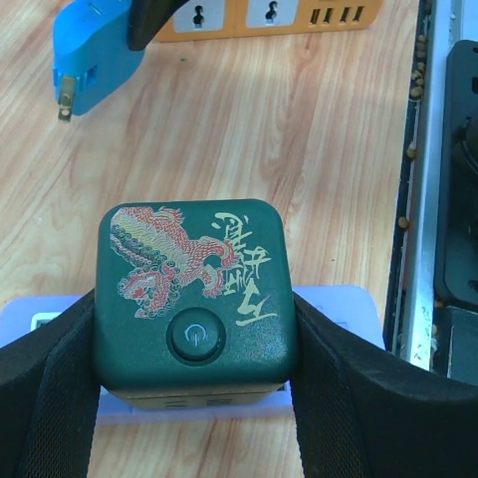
> Seen in this image, does the gripper lie right or left of the purple power strip?
Left
> To end up at the purple power strip, does the dark green cube plug have to move farther from the camera or closer to it?
Farther
> Seen from the wrist camera, is moving the dark green cube plug toward the purple power strip a move to the right or to the left?
Right
